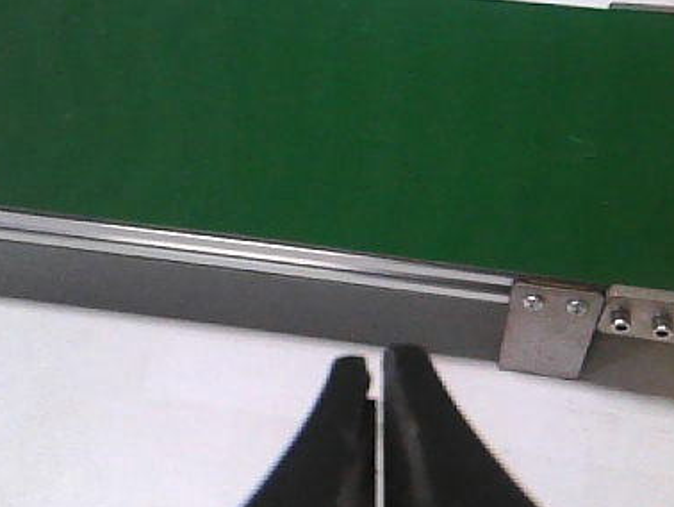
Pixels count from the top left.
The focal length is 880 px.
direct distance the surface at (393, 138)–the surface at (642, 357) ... 140 millimetres
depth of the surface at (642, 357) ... 371 millimetres
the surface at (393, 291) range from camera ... 336 millimetres
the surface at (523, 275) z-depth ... 317 millimetres
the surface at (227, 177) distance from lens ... 348 millimetres
